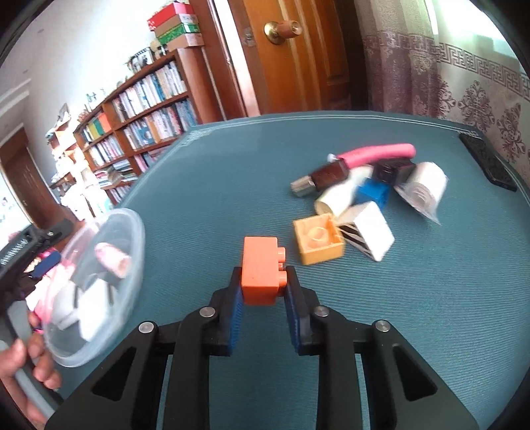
After an up-down flip of the picture, where would the pink tube sit relative to the orange toy brick near (x=260, y=270): right or left?
right

If the gripper drifted off the tape roll and ended up over the yellow brick near (x=318, y=243), which way did it drift, left or right?
left

A hand sweeping in sideways from the left side of the frame would come level with which one first, the orange toy brick near (x=260, y=270) or the white striped block near (x=369, y=232)?
the orange toy brick

Which of the pink tube or the orange toy brick near (x=260, y=270) would a ball rolled straight from the camera at constant speed take longer to hit, if aimed at each in turn?
the pink tube

Suppose the yellow brick near (x=318, y=243) was accidentally set down in the tape roll's spot. To return it, should it go left or right in this view?
left

